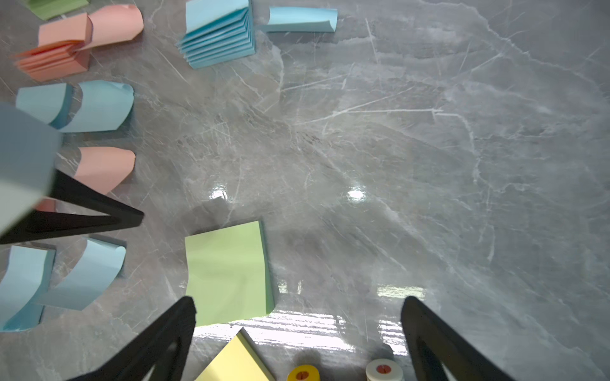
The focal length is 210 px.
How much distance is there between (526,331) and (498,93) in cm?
18.5

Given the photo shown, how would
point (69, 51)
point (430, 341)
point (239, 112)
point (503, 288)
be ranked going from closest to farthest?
point (430, 341) → point (503, 288) → point (239, 112) → point (69, 51)

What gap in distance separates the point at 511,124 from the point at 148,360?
0.282 meters

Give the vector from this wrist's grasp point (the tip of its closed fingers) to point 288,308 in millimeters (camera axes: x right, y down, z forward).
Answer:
(-9, 54, 101)

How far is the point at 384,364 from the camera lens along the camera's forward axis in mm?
170

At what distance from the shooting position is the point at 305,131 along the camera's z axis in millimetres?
217

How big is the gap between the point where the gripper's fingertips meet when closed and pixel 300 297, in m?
0.110

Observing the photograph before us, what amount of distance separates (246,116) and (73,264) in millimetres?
247

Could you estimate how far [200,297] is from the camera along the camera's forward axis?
0.198 metres

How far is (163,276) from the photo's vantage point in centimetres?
22.0

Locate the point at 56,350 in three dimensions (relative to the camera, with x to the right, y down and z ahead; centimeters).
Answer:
(-25.7, 16.4, 22.7)

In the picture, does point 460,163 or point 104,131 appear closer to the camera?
point 460,163

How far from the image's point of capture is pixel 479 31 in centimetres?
20.3

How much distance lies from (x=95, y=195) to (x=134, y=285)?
4.89 inches

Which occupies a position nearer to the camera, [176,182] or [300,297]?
[300,297]

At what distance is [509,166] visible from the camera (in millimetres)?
183

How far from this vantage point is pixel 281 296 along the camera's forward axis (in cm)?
19.9

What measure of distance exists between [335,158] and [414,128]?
0.078 metres

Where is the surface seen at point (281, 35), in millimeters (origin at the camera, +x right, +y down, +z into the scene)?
(-19, -156, 238)

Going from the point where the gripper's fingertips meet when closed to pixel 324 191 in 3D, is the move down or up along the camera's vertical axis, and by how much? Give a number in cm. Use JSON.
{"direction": "up", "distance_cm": 4.6}

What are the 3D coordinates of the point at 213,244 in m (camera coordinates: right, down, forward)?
(-0.082, 0.053, 0.207)

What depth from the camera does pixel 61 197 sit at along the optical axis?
0.434 ft

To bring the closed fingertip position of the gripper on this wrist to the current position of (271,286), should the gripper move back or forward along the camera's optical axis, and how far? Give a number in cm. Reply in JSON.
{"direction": "forward", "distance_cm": 10.7}

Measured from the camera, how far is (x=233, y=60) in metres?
0.243

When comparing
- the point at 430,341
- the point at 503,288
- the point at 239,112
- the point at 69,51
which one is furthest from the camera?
the point at 69,51

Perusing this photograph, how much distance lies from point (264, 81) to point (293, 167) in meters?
0.096
